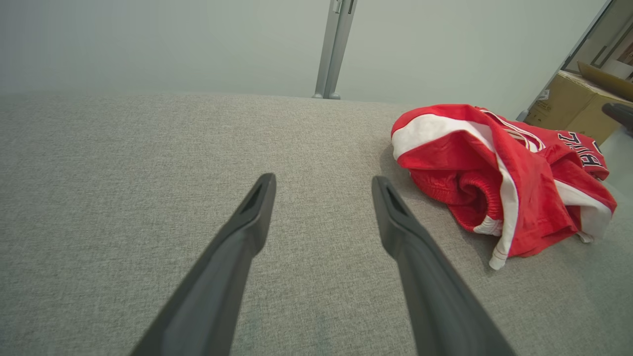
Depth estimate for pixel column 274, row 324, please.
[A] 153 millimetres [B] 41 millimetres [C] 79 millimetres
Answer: [A]
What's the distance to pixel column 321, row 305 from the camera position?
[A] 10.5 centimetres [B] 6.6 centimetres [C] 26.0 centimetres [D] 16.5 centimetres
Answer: [D]
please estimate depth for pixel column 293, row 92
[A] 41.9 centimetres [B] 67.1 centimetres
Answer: [B]
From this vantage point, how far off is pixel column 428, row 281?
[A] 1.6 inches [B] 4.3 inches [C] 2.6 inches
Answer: [C]
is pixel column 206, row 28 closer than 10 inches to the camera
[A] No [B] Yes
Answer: [A]
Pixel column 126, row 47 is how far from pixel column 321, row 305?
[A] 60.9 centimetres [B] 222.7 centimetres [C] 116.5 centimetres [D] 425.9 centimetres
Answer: [A]
